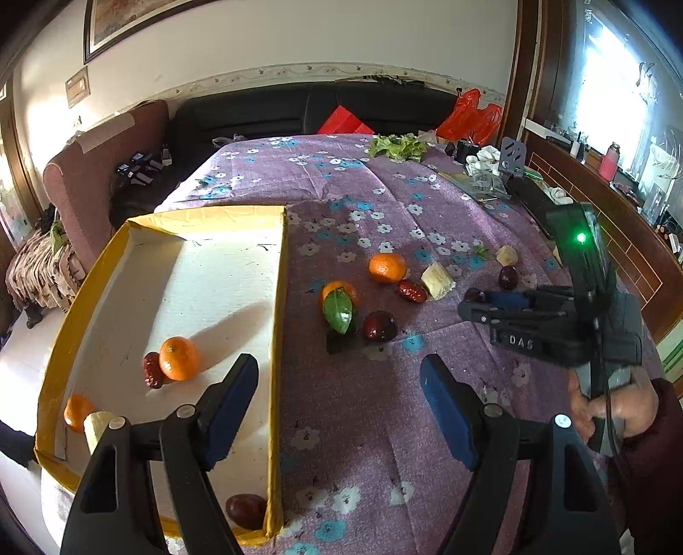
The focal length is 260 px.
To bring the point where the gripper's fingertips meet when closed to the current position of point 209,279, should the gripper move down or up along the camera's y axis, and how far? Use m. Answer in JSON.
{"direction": "up", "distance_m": 0.043}

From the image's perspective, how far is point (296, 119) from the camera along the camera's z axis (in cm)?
117.1

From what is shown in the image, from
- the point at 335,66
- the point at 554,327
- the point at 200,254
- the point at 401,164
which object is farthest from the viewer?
the point at 335,66

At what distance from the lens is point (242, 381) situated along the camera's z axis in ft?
0.312

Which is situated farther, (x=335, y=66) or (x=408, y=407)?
(x=335, y=66)

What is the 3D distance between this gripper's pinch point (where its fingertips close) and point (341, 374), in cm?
7.4

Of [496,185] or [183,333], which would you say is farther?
[496,185]

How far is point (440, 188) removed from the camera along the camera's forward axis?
1.361 ft

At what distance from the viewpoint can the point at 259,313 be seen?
0.747ft

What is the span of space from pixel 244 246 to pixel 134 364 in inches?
7.03

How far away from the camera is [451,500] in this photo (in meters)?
0.126

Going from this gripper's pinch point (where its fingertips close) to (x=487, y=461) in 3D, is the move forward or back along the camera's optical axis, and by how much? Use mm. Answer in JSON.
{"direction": "back", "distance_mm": 82}

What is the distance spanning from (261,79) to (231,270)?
154.7cm

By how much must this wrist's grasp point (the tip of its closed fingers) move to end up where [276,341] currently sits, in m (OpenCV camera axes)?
(-0.044, 0.002, 0.045)

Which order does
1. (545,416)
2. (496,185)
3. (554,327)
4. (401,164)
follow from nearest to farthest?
(554,327), (545,416), (496,185), (401,164)

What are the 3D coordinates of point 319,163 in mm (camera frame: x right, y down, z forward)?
(-40, -238, 465)

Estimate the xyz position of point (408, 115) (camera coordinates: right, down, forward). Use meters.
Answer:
(0.378, -0.950, 1.193)

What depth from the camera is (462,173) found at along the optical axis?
468 millimetres

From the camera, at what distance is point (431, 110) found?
118.2 cm

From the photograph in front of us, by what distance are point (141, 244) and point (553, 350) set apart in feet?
1.424

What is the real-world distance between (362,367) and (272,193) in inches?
11.40

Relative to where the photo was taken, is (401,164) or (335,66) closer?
(401,164)

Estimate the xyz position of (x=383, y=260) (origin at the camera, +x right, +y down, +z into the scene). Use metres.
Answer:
(0.041, -0.025, 0.246)

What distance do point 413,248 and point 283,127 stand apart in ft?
4.121

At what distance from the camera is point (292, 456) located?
151 mm

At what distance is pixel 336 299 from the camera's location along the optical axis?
0.199 metres

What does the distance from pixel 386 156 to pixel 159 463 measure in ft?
1.998
